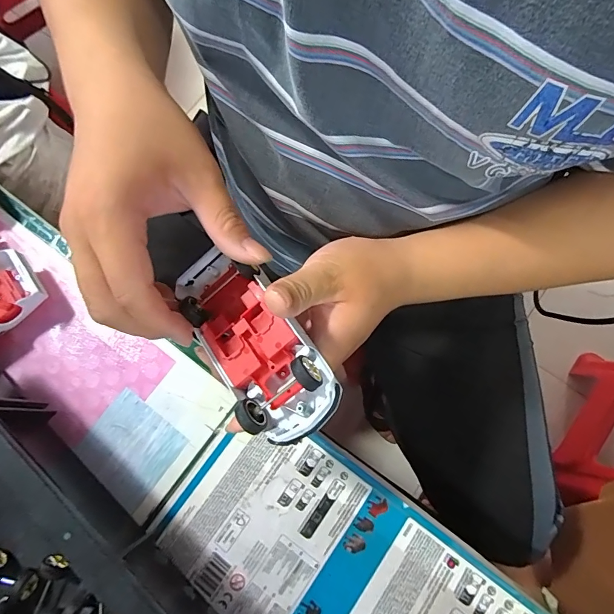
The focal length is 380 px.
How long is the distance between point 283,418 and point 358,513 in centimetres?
12.1

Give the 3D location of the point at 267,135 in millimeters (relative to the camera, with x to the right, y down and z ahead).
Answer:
(-29, -126, 281)

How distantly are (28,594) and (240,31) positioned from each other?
0.392 m

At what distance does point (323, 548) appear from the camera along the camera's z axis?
0.283 meters

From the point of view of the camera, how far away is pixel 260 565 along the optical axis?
0.281 metres

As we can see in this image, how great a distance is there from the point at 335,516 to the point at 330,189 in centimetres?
24.7

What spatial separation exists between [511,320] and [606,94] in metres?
0.308

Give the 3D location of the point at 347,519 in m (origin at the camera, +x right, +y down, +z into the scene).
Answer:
(0.030, 0.159, 0.288)

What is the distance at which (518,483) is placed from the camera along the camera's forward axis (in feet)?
1.348

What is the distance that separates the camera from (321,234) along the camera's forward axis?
0.327m

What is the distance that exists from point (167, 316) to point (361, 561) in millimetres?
228

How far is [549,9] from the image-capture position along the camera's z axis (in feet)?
0.489

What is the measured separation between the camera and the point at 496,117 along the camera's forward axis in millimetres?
192

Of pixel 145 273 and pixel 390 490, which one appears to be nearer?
pixel 145 273

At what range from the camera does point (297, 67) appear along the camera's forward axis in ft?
0.668

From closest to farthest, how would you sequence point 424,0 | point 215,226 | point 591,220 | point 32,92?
point 424,0
point 215,226
point 591,220
point 32,92

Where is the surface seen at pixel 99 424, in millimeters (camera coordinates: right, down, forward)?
(-166, 94, 306)

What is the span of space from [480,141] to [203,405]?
10.55 inches

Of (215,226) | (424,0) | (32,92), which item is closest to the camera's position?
(424,0)

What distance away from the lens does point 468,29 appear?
16.3 centimetres

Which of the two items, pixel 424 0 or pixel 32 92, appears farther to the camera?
pixel 32 92

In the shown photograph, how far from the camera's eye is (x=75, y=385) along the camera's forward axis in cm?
31.4

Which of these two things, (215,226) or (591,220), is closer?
(215,226)
